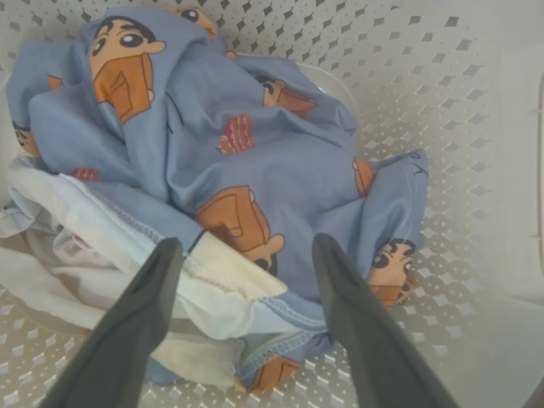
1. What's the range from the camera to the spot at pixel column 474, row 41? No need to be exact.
13 cm
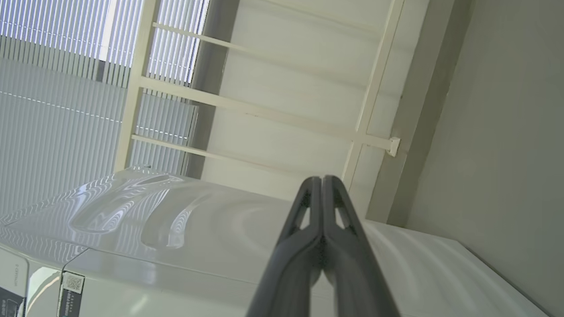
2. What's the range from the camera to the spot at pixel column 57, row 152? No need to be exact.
125 cm
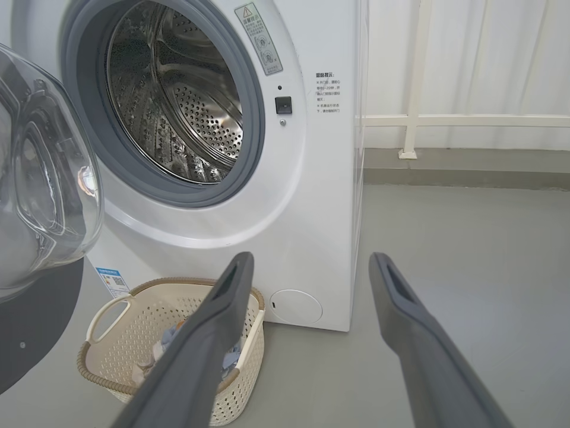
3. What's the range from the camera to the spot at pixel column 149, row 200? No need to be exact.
53 cm
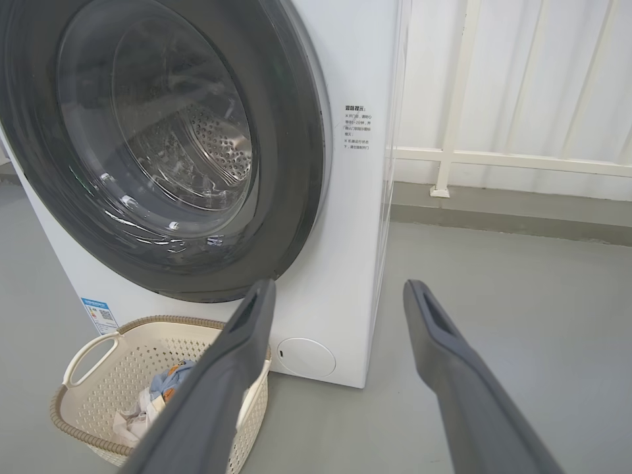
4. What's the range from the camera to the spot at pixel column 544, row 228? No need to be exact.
105 cm
